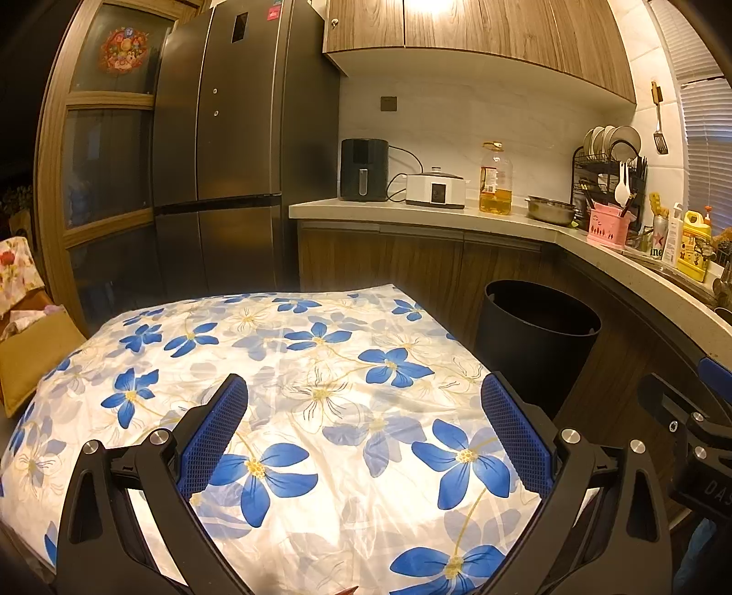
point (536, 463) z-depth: 6.2 cm
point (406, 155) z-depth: 133.0 cm
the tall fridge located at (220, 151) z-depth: 84.1 cm
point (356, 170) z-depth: 116.4 cm
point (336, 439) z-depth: 25.9 cm
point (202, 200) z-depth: 93.2 cm
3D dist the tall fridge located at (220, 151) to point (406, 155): 92.2 cm
